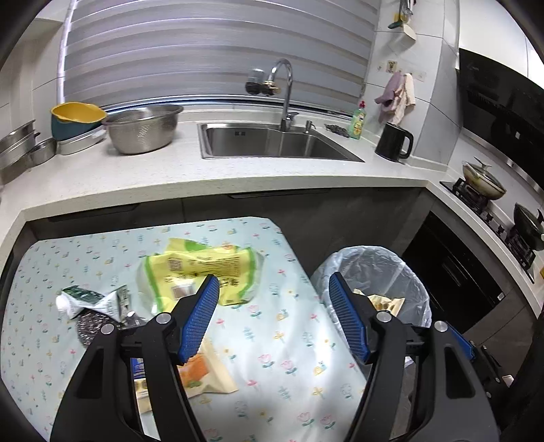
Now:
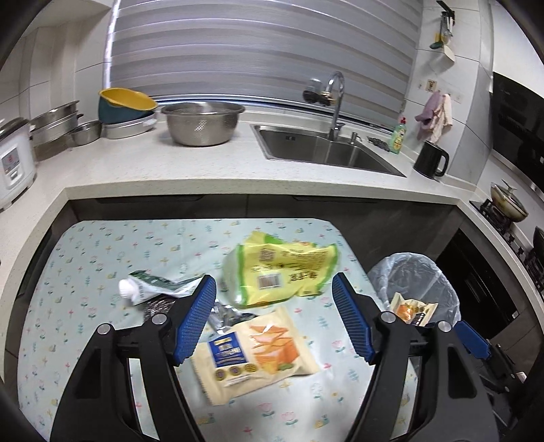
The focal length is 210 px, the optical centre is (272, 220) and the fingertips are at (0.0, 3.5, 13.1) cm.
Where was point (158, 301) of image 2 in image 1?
[86, 314]
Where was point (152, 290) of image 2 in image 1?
[77, 304]
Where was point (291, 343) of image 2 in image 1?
[200, 359]
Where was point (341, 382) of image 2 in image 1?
[270, 401]
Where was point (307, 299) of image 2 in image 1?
[232, 308]
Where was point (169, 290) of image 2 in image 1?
[89, 303]
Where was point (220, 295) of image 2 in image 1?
[143, 306]
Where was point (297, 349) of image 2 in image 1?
[208, 366]
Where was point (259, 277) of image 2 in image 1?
[173, 287]
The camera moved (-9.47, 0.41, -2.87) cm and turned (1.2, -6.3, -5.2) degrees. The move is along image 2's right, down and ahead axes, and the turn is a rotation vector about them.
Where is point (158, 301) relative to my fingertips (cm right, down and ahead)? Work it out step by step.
Same point in image 1: (86, 314)
Lens distortion: too large to triangulate
Estimated depth ~ 22.6 cm
Right of the camera ~ -14.7 cm
Down from the camera ~ 10.3 cm
From the fingertips = (right, down, depth) - fingertips = (-14.7, 10.3, 22.6) - (0.0, 3.5, 13.1) = (-14.7, 6.8, 9.5) cm
Between the fingers? no
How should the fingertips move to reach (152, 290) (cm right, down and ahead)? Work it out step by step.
Same point in image 1: (77, 304)
Lens distortion: too large to triangulate
Estimated depth ~ 22.2 cm
Right of the camera ~ -15.1 cm
Down from the camera ~ 8.7 cm
From the fingertips = (right, down, depth) - fingertips = (-15.1, 8.7, 22.2) - (0.0, 3.5, 13.1) = (-15.1, 5.2, 9.1) cm
Between the fingers? no
